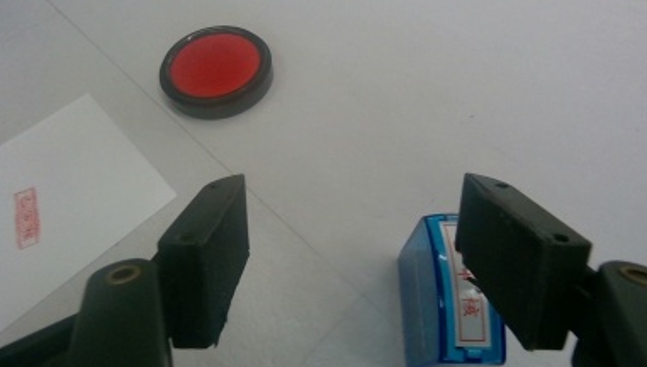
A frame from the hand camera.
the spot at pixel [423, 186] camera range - 19 cm
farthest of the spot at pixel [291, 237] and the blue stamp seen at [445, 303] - the spot at pixel [291, 237]
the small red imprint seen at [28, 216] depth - 19 cm
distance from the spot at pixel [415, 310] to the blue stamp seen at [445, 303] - 3 cm
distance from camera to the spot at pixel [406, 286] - 15 cm
